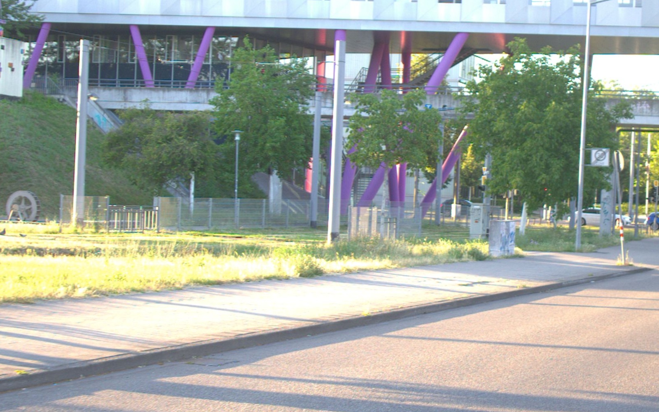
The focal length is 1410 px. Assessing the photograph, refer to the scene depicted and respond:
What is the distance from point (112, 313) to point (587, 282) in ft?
51.7

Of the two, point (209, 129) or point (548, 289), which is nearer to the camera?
point (548, 289)

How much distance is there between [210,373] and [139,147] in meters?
53.8

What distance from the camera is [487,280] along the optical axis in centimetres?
2691

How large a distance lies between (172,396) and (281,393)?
0.96 metres

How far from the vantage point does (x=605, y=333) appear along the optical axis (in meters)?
17.4

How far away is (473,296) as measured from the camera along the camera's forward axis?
2267cm

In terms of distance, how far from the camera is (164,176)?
61.7 meters

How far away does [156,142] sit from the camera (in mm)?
65559

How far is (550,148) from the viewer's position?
176ft

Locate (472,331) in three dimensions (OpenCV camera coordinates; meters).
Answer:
(1.75, 1.53, 17.32)

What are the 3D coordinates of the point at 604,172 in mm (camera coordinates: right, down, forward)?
(10336, -1276, 53265)

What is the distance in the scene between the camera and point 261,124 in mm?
66585

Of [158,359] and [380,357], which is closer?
[158,359]

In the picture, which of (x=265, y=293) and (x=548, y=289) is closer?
(x=265, y=293)

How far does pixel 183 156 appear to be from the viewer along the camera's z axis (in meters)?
59.2

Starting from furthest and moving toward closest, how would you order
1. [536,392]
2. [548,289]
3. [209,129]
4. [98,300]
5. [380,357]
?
[209,129] → [548,289] → [98,300] → [380,357] → [536,392]

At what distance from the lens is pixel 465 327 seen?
18042mm

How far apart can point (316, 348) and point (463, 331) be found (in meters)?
3.04

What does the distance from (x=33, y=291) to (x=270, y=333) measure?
3.69 meters

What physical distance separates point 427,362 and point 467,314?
6.44 meters

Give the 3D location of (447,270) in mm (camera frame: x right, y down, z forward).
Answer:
(2431, 1307, 28981)

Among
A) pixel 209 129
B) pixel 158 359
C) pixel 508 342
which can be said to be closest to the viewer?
pixel 158 359
